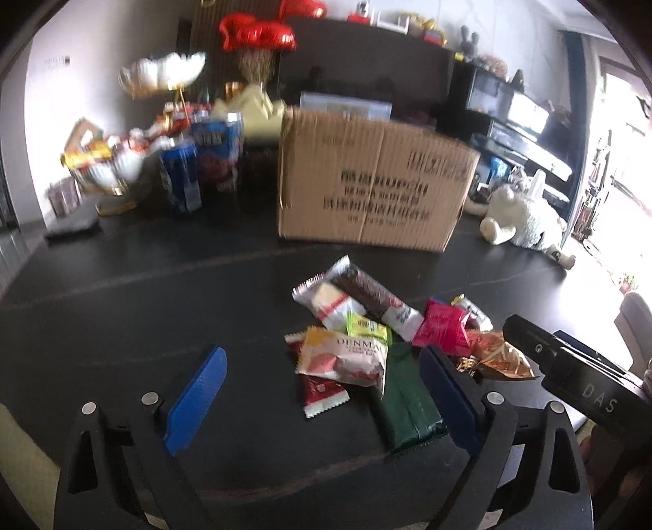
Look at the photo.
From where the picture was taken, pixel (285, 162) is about 0.24 m away.
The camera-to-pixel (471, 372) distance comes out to 0.18 m.
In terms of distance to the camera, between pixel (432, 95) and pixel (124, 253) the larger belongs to pixel (432, 95).
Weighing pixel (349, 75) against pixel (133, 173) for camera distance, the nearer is pixel (133, 173).
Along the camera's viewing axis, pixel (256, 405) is 0.16 m out.
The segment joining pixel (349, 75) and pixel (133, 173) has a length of 1.55 m.
